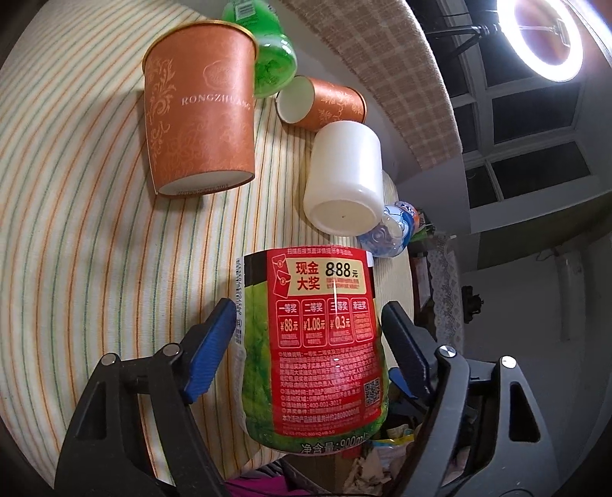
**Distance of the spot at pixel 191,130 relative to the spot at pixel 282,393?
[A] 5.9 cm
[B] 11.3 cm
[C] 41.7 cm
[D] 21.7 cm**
[B]

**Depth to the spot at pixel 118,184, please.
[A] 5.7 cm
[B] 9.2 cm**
[B]

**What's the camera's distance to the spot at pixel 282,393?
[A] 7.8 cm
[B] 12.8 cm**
[A]

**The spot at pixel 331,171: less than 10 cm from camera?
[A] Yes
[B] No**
[B]

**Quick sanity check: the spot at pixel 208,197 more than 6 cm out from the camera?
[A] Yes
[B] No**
[A]

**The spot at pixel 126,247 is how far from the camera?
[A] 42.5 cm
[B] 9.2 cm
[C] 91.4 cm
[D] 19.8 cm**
[B]

